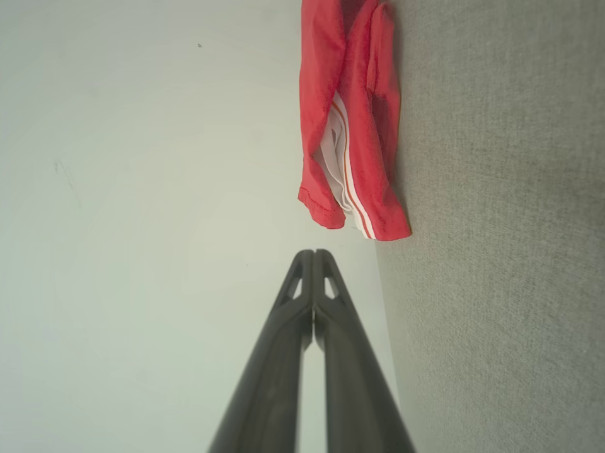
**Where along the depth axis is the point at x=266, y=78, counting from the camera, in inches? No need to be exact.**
roughly 19 in

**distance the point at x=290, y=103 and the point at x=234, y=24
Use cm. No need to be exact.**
roughly 14 cm

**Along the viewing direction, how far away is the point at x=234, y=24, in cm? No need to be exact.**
roughly 46 cm

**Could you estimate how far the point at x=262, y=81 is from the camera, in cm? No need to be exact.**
roughly 49 cm

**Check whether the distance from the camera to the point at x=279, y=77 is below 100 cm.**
yep

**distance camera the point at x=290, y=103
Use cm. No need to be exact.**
roughly 50 cm

